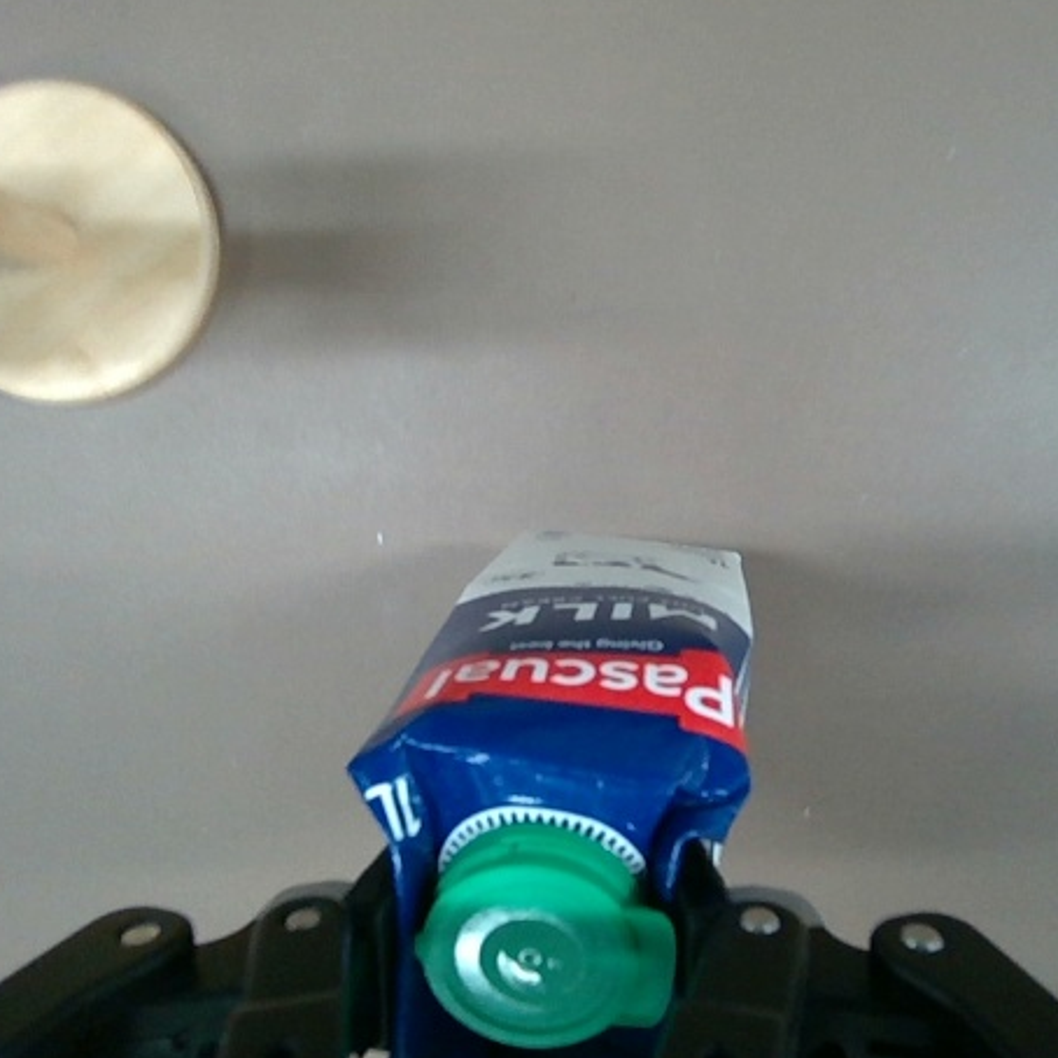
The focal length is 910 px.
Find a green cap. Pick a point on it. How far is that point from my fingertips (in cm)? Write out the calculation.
Where the fingertips would meet: pixel (551, 880), depth ≈ 16.4 cm
Green cap: pixel (541, 947), depth ≈ 12.2 cm
Forward = object depth - fingertip depth = 12.2 - 16.4 = -4.2 cm
Right of the fingertips ≈ 0.1 cm
Down from the fingertips ≈ -0.7 cm
Distance = √(forward² + right² + down²) = √((-4.2)² + 0.1² + (-0.7)²) = 4.3 cm
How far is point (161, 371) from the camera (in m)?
0.364
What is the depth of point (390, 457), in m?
0.369
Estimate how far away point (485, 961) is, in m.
0.123
